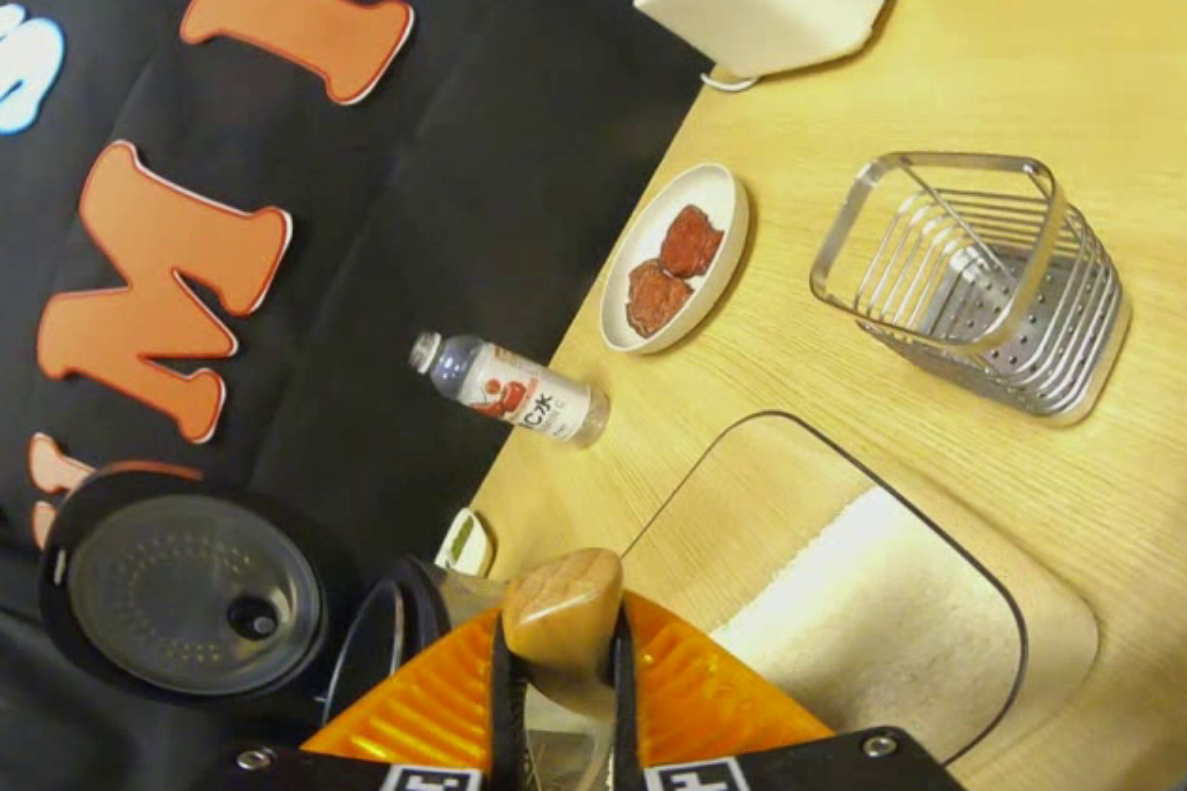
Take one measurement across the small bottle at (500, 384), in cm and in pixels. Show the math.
True size ≈ 19.0 cm
Opposite edges: (414, 346), (601, 428)
Size in pixels = √((601 - 414)² + (428 - 346)²) = 204 px
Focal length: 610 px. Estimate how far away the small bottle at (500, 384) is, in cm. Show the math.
Distance from the camera = focal length · true size / size in pixels = 610 · 19.0 / 204 = 56.8 cm
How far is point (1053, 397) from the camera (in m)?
0.171
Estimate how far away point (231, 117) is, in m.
0.622
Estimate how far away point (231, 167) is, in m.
0.641
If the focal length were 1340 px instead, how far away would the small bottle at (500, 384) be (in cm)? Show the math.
Distance from the camera = focal length · true size / size in pixels = 1340 · 19.0 / 204 = 124.8 cm
